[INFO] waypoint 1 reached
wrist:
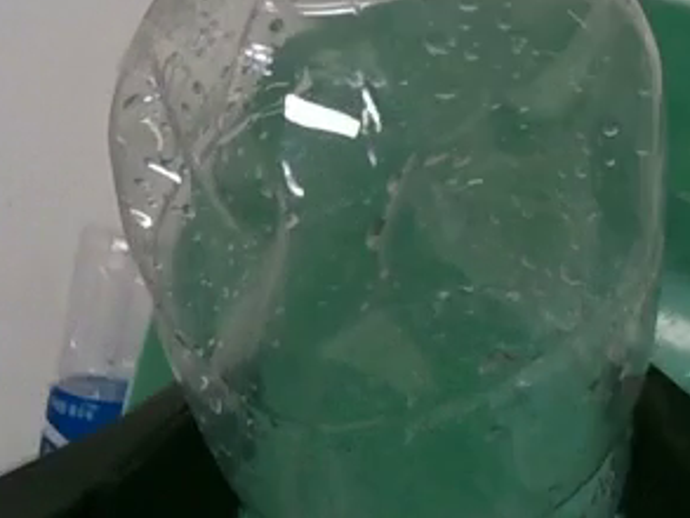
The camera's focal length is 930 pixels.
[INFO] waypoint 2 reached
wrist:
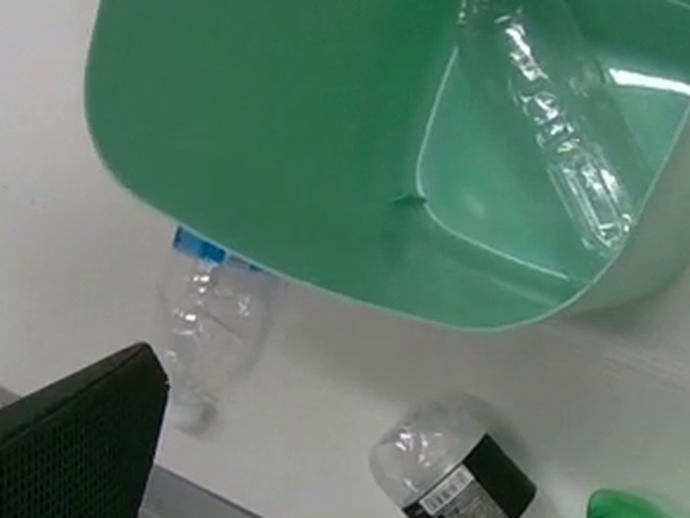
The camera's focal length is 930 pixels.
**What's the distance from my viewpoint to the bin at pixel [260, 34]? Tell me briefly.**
It's 40.2 cm away.

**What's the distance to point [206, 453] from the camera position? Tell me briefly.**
61.1 cm, roughly.

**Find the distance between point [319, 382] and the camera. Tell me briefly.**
Looks like 57.7 cm.

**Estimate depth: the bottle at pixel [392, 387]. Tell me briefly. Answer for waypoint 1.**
Around 12.0 cm.

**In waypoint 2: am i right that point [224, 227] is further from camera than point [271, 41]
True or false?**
false

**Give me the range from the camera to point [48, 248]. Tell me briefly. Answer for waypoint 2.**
The camera is 68.1 cm from point [48, 248].

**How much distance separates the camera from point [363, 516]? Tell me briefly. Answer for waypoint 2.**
Its depth is about 55.8 cm.

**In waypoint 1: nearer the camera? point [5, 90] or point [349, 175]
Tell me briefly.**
Point [349, 175] is closest.

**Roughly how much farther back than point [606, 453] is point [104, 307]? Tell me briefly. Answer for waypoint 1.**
That's about 49.4 cm.

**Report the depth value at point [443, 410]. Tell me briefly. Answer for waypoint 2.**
Roughly 49.1 cm.

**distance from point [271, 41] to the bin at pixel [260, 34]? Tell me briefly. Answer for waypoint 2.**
The distance is about 0.8 cm.

